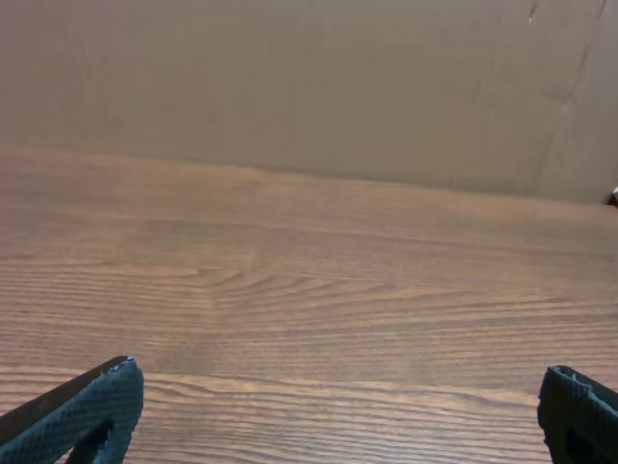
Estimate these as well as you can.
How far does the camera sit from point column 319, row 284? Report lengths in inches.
15.6

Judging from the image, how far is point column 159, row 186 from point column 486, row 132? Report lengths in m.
0.459

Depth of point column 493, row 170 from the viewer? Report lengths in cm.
62.9

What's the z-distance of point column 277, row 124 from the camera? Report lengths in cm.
58.9

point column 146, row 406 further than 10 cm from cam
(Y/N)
Y

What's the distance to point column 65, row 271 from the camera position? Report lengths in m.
0.383

